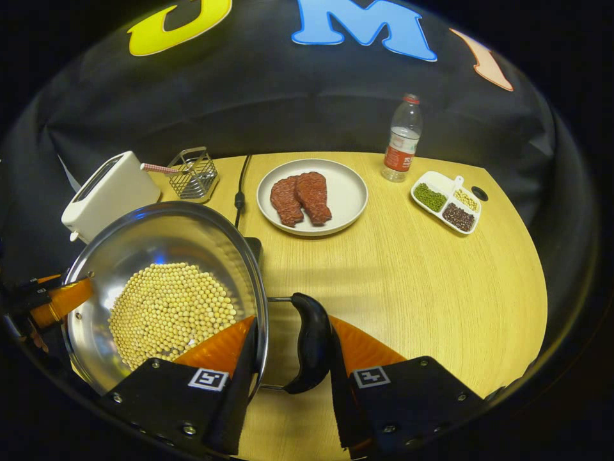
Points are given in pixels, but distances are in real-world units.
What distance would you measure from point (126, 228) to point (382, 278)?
0.360 metres

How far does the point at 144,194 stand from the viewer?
0.337 metres

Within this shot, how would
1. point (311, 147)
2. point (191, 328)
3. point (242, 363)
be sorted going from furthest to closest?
point (311, 147), point (191, 328), point (242, 363)

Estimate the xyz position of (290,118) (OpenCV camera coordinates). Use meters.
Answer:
(-0.034, -0.314, 0.435)

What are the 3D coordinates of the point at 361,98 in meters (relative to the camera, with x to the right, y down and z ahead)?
(0.138, -0.350, 0.378)

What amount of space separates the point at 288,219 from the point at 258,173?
193 millimetres

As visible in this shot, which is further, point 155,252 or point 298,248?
point 298,248

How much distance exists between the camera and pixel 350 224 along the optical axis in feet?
1.109

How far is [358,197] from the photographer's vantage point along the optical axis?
1.266 ft

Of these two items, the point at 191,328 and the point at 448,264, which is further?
the point at 448,264

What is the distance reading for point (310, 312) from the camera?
0.390ft

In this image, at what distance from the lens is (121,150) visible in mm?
357

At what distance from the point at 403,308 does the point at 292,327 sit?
16.2 cm

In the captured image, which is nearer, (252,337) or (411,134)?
(252,337)

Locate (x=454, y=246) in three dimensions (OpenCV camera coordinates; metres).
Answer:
(0.278, 0.030, 0.311)

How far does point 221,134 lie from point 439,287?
611 millimetres

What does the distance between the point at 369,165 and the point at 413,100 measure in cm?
22.7

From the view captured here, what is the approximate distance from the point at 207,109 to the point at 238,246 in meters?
0.465

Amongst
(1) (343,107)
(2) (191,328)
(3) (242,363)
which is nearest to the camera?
(3) (242,363)

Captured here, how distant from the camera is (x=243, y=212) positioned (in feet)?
1.263

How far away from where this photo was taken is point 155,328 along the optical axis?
0.152m

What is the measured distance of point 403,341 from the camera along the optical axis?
22.3cm

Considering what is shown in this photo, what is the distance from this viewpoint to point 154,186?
0.369m
